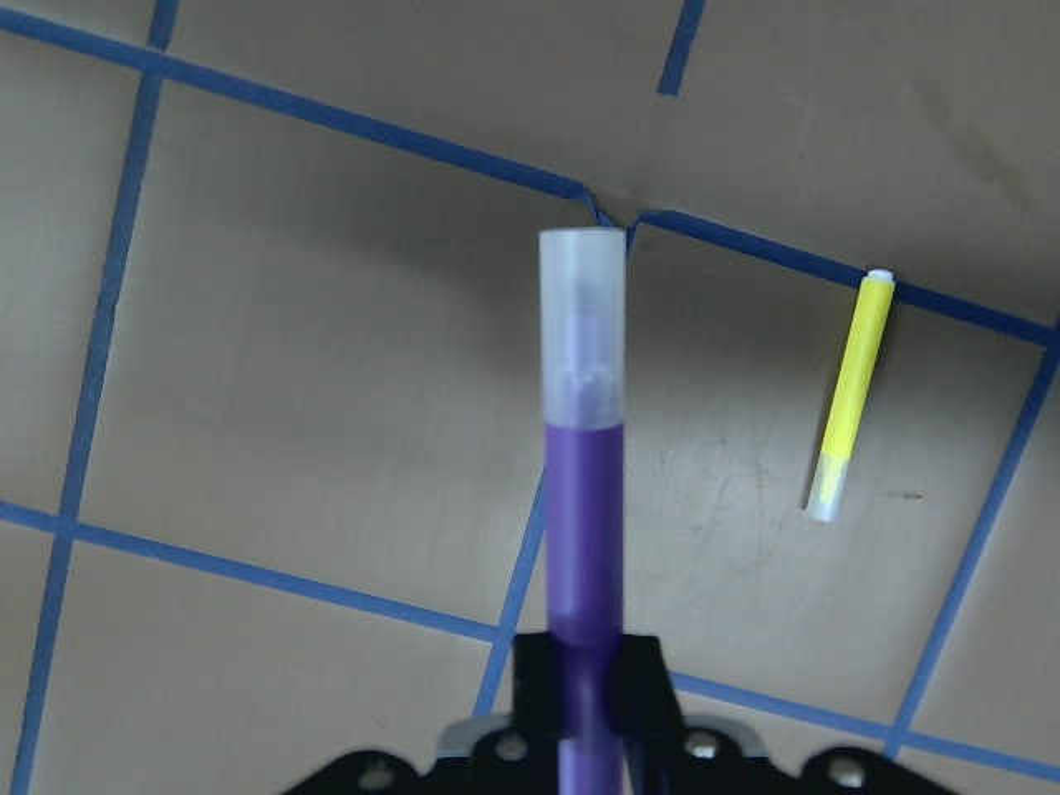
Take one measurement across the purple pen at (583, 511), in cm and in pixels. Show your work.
True span ≈ 1.5 cm
Opposite edges: (547, 511), (621, 511)
Span in pixels = 621 - 547 = 74 px
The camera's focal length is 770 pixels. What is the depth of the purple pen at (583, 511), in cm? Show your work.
Depth = focal length × true span / span in pixels = 770 × 1.5 / 74 = 15.6 cm
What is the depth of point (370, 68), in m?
0.37
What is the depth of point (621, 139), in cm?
37.8
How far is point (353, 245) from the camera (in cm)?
38.2
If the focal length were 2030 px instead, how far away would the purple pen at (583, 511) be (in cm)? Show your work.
Depth = focal length × true span / span in pixels = 2030 × 1.5 / 74 = 41.1 cm
